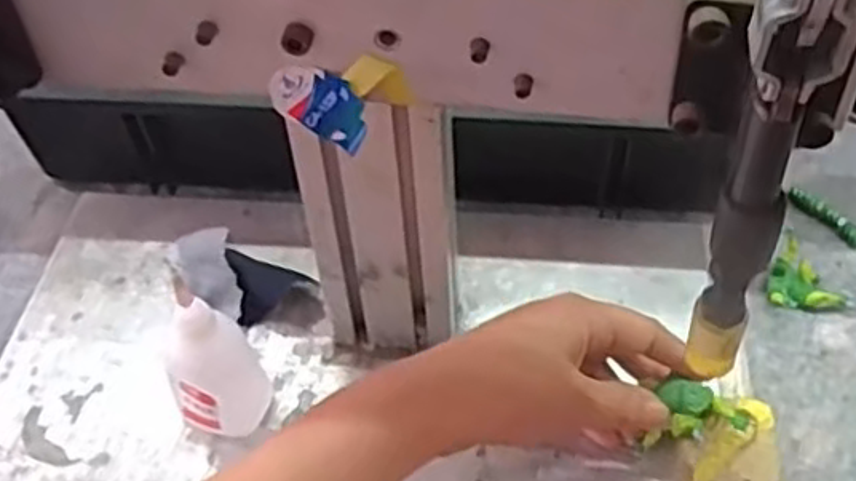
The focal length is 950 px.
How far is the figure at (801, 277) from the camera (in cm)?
50.6
